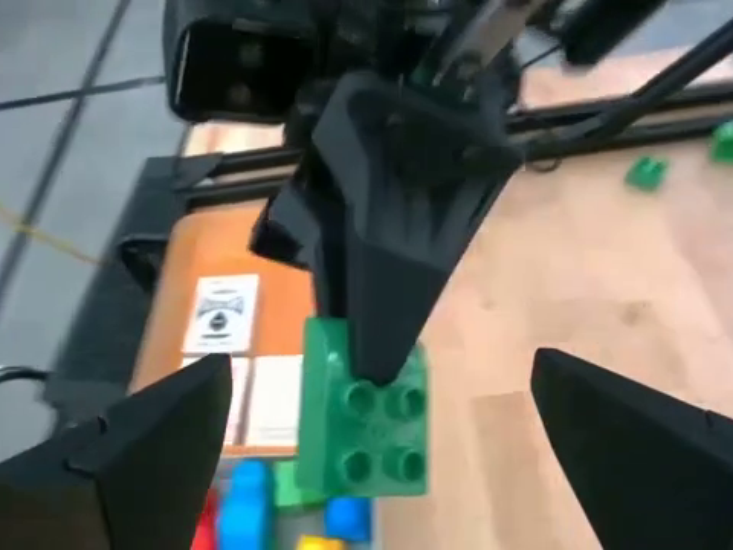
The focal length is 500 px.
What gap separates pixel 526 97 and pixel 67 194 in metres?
1.934

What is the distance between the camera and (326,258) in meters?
0.165

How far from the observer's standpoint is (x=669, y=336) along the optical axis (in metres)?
0.466

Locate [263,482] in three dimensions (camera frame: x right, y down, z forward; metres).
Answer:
(-0.078, 0.155, 0.365)

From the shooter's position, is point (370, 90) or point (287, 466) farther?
point (287, 466)

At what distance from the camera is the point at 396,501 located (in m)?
0.407

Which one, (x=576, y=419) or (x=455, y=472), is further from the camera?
(x=455, y=472)

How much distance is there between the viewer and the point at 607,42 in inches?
5.68

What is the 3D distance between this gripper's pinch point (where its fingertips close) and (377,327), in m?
0.026

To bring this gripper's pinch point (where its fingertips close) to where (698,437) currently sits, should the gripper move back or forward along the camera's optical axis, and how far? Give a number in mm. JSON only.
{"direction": "back", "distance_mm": 42}

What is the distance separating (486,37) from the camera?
132 mm

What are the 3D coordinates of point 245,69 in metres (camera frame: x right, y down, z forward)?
(-0.042, -0.071, 0.168)

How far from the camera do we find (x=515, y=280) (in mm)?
516

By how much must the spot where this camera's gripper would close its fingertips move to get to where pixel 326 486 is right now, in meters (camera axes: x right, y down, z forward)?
(-0.013, 0.033, 0.014)

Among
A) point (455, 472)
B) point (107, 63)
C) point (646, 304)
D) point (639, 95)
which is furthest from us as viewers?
point (107, 63)

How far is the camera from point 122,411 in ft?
0.240

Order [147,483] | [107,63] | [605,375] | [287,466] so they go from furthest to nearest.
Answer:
[107,63]
[287,466]
[605,375]
[147,483]

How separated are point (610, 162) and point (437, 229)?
0.531 m

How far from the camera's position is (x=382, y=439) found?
0.428 ft

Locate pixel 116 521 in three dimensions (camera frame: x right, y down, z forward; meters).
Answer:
(-0.033, 0.033, 0.063)

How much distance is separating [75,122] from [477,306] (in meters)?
2.399

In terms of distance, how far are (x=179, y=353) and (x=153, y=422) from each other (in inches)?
17.36

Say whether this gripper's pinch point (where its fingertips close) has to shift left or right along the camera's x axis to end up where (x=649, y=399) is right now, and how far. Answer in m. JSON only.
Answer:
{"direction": "right", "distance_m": 0.042}

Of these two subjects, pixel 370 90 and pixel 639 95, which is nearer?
pixel 370 90

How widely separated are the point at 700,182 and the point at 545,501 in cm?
39.5

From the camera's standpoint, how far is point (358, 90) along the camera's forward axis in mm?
134

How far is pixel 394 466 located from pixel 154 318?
1.295 feet
